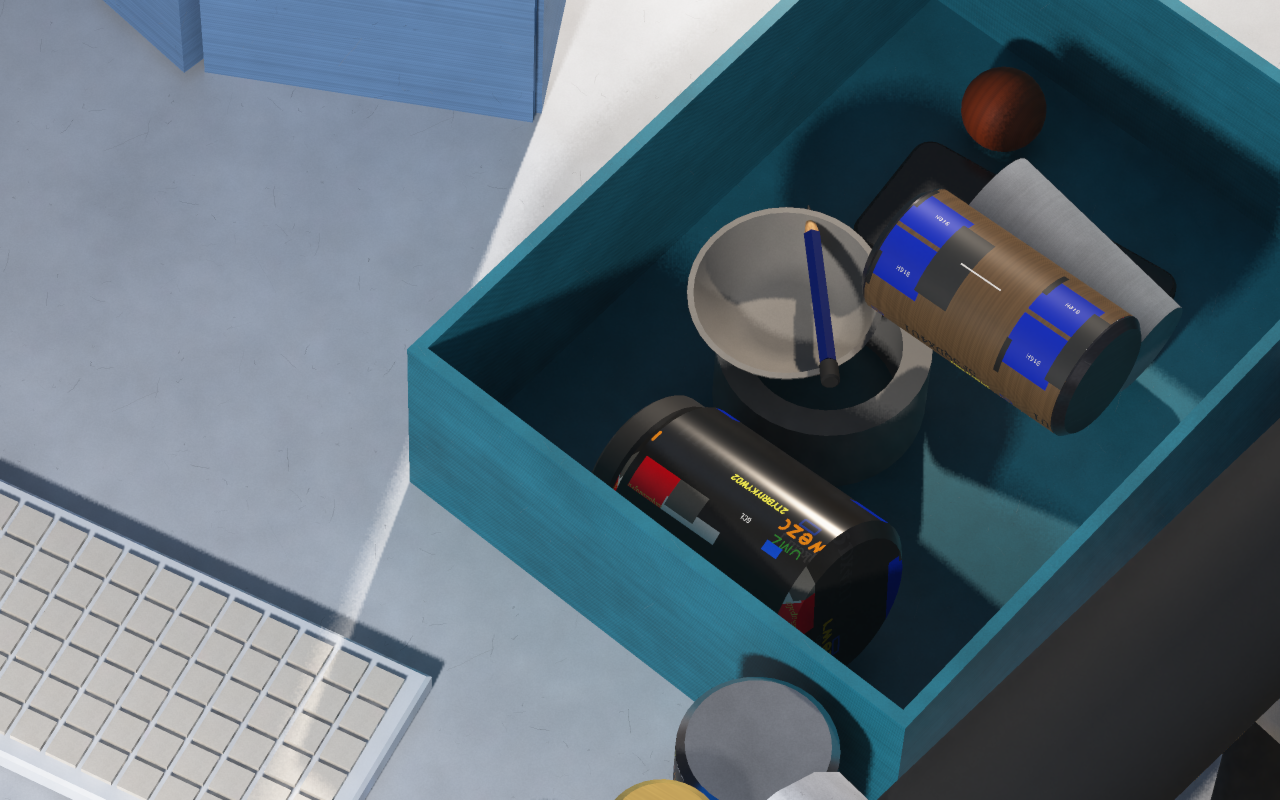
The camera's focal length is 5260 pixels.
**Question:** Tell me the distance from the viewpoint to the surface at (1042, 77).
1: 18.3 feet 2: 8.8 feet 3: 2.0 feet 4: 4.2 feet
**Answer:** 2

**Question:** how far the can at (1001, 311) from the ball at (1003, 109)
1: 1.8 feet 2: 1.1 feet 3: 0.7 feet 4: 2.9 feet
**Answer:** 3

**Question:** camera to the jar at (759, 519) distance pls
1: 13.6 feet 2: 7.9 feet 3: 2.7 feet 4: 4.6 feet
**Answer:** 2

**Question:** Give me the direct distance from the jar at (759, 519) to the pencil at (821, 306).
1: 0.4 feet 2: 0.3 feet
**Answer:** 1

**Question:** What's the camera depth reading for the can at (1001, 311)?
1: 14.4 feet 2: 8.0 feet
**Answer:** 2

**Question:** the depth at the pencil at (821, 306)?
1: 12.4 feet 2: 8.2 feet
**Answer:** 2

